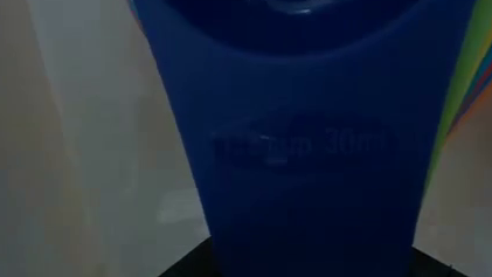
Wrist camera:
In the tool frame, the dark navy cup's up/down displacement from the approach line is 5.4 cm up.
The estimated depth of the dark navy cup from the camera is 4.9 cm.
